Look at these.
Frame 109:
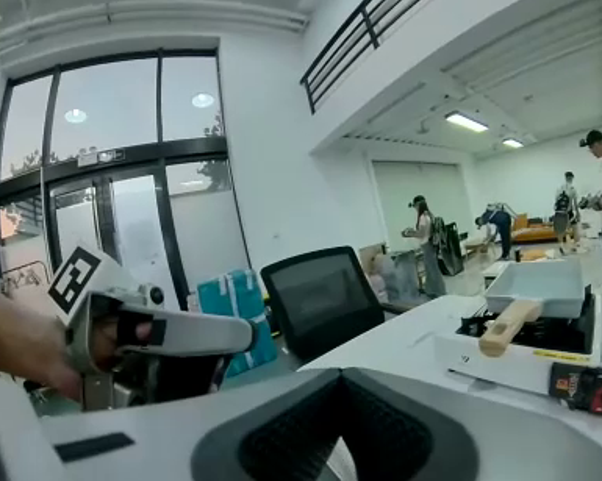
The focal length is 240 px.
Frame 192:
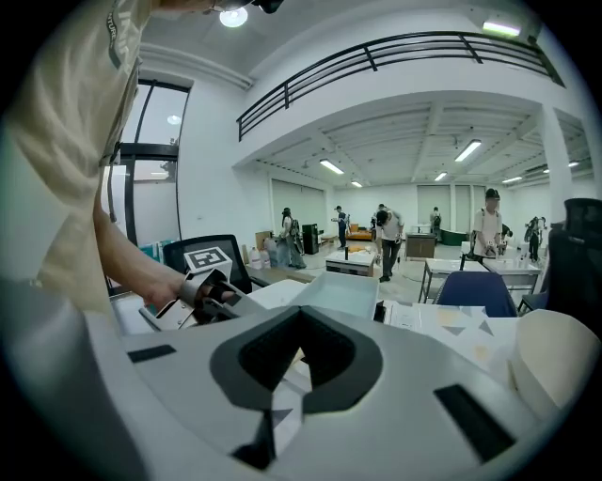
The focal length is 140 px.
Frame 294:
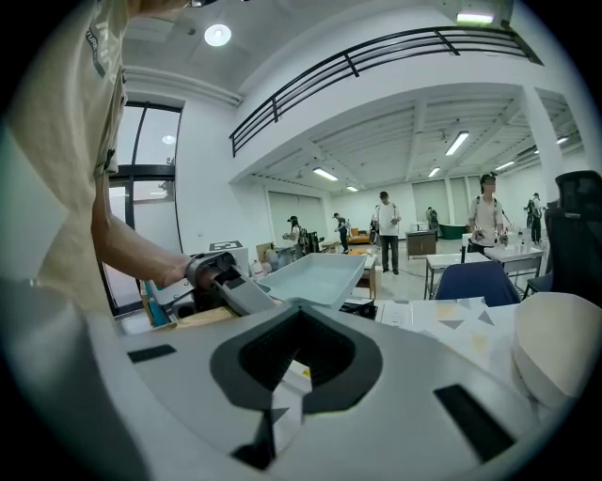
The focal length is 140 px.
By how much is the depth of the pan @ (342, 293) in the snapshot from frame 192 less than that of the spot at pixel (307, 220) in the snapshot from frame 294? 4.81m
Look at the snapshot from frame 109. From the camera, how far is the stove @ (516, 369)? 0.21m
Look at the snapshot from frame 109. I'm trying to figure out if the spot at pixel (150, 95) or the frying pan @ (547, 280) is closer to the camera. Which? the frying pan @ (547, 280)
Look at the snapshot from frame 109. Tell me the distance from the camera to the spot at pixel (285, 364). 1.98m
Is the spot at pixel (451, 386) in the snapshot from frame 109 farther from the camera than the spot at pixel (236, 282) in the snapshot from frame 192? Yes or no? no
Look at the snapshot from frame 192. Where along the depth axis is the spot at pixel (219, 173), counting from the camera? 2.71m
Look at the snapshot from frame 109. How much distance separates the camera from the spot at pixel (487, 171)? 4.63m
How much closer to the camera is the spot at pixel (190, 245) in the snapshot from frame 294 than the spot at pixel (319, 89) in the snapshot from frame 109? 0.80m
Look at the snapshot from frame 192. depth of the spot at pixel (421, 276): 2.28m
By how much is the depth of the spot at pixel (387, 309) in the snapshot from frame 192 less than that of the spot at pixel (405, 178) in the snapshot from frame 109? 3.89m
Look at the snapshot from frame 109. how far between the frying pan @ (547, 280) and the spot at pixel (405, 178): 4.37m
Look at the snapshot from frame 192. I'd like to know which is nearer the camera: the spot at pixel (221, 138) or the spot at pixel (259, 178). the spot at pixel (221, 138)
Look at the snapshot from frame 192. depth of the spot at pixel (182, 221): 2.27m
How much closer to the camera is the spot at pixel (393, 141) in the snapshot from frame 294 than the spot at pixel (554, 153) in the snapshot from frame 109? 0.76m
